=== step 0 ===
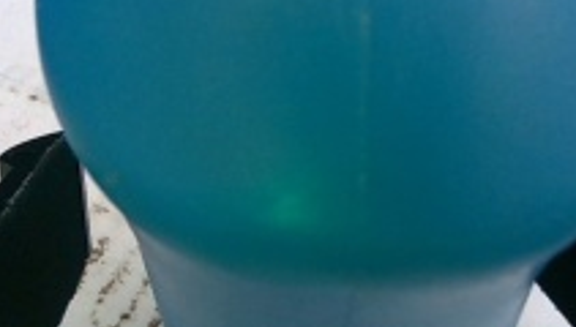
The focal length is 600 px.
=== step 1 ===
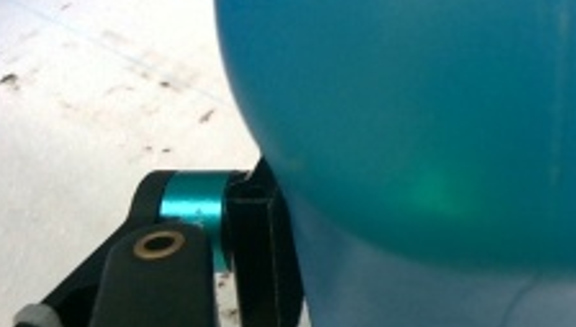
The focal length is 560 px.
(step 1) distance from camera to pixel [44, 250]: 227 millimetres
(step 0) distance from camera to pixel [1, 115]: 255 millimetres
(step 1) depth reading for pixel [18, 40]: 310 millimetres
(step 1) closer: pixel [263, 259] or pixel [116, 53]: Pixel [263, 259]
